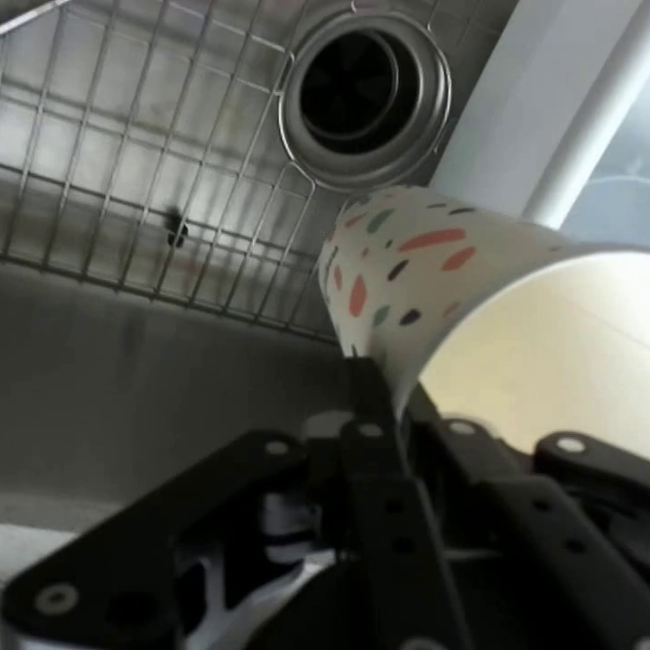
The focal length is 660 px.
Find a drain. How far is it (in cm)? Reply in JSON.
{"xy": [366, 88], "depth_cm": 47.0}
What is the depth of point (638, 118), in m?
0.450
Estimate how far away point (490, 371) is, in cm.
21.4
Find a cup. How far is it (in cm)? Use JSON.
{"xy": [555, 332], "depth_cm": 20.2}
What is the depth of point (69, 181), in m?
0.449
